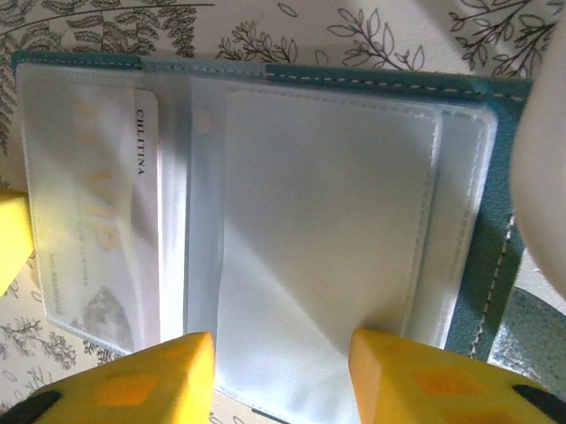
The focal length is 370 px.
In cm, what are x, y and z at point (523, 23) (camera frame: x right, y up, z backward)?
(4.6, 3.6, -6.9)

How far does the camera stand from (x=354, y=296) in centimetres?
9.0

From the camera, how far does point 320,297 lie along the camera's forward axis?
0.09 m

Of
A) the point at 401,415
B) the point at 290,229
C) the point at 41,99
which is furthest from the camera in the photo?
the point at 41,99

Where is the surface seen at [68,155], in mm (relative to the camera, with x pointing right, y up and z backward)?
(-67, 18, -113)

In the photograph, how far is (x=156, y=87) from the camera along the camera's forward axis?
0.10m

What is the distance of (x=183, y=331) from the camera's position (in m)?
0.12

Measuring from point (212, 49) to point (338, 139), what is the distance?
0.04m

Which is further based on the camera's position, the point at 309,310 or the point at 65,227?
the point at 65,227

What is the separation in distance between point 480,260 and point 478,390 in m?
0.03

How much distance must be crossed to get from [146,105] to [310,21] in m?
0.05

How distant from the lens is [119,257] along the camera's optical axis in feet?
0.38

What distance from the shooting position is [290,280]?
9.5cm

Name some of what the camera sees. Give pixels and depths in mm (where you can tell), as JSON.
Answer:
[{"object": "credit cards", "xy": [99, 230], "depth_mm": 115}, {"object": "clear sleeve", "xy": [325, 230]}]

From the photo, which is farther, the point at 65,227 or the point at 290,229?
the point at 65,227

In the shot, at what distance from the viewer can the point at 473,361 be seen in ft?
0.24

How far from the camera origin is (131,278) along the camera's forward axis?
0.12 meters

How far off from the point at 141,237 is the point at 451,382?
0.09 metres
